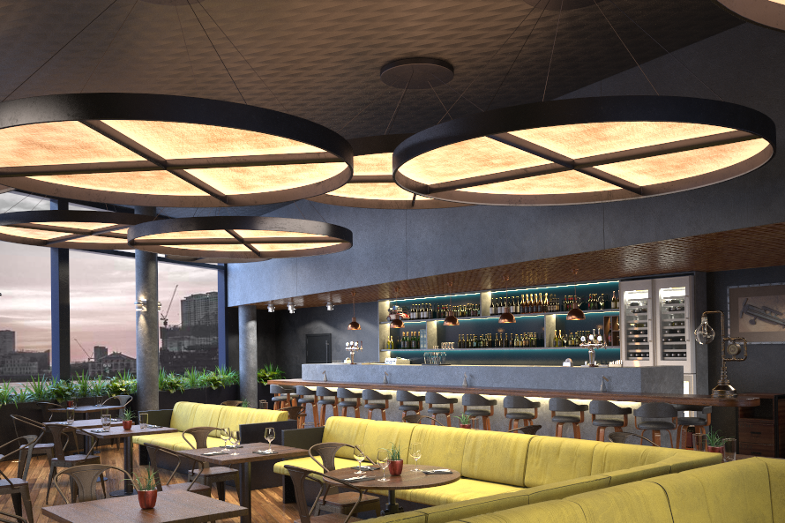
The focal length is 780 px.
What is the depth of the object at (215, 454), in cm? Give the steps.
Edge pixels: (201, 454), (229, 451)
Physical size: about 25.0 cm
Size in the image = sqrt((229 - 201)^2 + (454 - 451)^2) = 28 px
Distance from the camera = focal length * physical size / size in the image = 780 * 25.0 / 28 = 696.4 cm
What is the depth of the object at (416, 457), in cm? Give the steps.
Edge pixels: (415, 442), (415, 471)
Physical size: about 21.7 cm
Size in the image = 471 - 442 = 29 px
Distance from the camera = focal length * physical size / size in the image = 780 * 21.7 / 29 = 583.7 cm
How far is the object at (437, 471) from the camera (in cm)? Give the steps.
Edge pixels: (422, 472), (452, 470)
Physical size: about 22.1 cm
Size in the image = sqrt((452 - 422)^2 + (472 - 470)^2) = 30 px
Distance from the camera = focal length * physical size / size in the image = 780 * 22.1 / 30 = 574.6 cm
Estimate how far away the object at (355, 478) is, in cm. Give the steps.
Edge pixels: (341, 480), (373, 476)
Physical size: about 22.9 cm
Size in the image = sqrt((373 - 341)^2 + (480 - 476)^2) = 32 px
Distance from the camera = focal length * physical size / size in the image = 780 * 22.9 / 32 = 558.2 cm
